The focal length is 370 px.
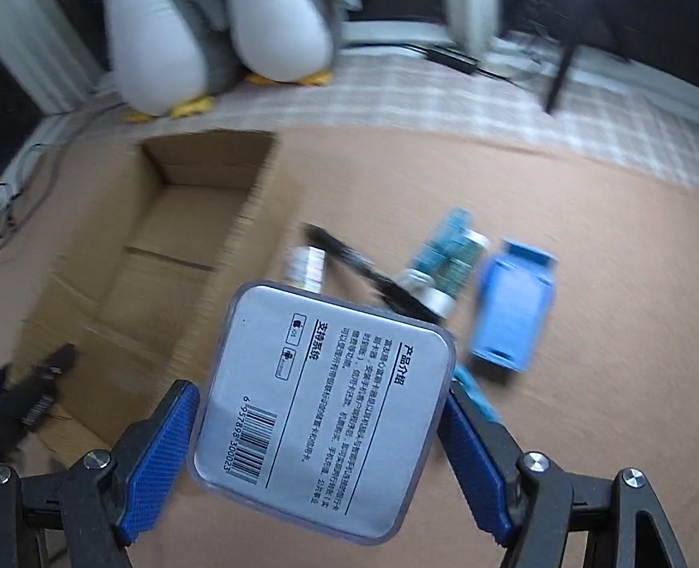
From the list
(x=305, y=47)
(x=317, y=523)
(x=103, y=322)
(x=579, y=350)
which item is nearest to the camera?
(x=317, y=523)

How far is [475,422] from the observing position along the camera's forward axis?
0.09 metres

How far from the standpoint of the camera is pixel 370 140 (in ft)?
1.05

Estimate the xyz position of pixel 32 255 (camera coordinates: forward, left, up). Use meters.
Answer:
(0.352, 0.411, 0.039)

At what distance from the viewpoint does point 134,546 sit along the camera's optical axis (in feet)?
0.61

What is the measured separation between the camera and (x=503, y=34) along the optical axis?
0.35m

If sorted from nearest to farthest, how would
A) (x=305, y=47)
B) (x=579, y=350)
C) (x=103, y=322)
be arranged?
(x=579, y=350), (x=103, y=322), (x=305, y=47)

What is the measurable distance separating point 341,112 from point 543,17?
24.5 cm

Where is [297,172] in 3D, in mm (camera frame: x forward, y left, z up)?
(317, 45, 99)

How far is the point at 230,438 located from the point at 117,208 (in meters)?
0.28

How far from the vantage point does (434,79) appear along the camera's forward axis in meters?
0.36

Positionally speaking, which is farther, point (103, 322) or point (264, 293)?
point (103, 322)

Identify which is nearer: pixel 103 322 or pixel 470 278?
pixel 470 278

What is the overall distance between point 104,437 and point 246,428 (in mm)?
217

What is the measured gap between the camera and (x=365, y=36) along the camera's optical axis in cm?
39.8

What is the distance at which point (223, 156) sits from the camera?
0.29 metres

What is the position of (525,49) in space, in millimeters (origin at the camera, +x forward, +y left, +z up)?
(350, -221, 282)

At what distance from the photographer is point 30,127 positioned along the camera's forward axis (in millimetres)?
489

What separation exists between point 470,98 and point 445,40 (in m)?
0.11

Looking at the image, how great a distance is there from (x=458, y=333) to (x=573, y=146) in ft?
0.72

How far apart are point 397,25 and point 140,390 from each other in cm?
49.3

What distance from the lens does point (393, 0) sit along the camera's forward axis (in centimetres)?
36.8

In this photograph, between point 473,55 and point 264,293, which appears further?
point 473,55
